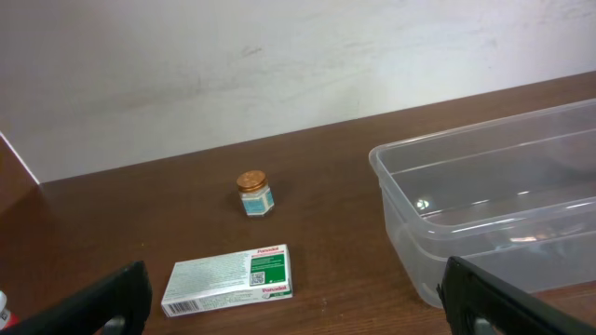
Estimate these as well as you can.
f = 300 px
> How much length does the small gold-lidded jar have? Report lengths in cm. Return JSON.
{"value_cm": 6}
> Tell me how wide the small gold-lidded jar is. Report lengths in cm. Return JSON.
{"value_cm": 4}
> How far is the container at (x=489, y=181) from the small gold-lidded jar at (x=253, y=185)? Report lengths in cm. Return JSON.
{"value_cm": 27}
